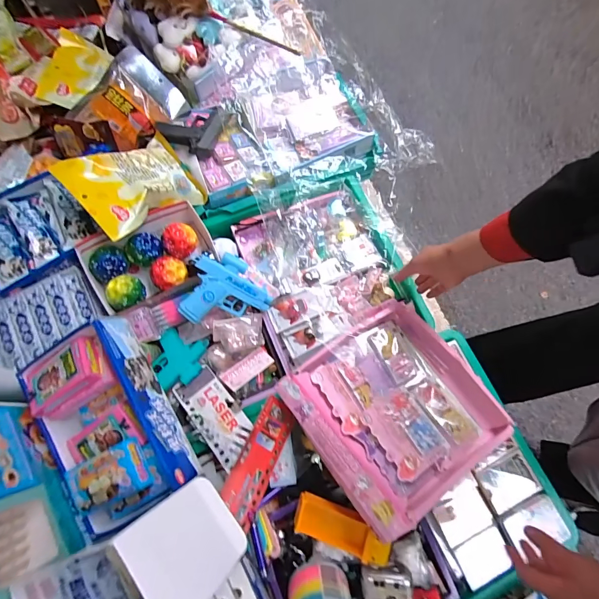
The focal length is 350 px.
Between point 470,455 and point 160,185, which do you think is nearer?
point 470,455

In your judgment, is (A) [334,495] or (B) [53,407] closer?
(B) [53,407]

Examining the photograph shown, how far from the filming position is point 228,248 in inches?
27.32

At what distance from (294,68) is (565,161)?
1002mm

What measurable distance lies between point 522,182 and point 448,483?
1.038 metres

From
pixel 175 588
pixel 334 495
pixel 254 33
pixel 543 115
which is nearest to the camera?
pixel 175 588

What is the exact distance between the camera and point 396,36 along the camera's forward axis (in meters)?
1.563

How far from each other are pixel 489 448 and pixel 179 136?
2.561 feet

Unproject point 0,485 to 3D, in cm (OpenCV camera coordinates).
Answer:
(-34.7, 21.6, 40.6)

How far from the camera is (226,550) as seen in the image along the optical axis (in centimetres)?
42.1

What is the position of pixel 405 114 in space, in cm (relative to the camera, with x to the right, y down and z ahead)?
(36.6, -63.9, 121.0)

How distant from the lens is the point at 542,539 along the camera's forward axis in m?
0.391

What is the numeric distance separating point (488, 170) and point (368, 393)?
0.943 m

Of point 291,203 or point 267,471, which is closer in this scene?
point 267,471

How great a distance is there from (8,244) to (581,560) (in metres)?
0.894

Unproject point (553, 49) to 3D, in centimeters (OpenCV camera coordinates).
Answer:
(95.6, -94.2, 132.2)

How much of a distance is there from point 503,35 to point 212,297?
1.511m

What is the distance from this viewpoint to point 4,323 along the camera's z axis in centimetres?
56.7

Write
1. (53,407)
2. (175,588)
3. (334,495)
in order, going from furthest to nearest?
(334,495)
(53,407)
(175,588)

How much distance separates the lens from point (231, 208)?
69.2 centimetres

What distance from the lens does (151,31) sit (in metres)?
0.748

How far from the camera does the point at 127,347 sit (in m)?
0.519

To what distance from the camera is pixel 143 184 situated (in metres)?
0.589
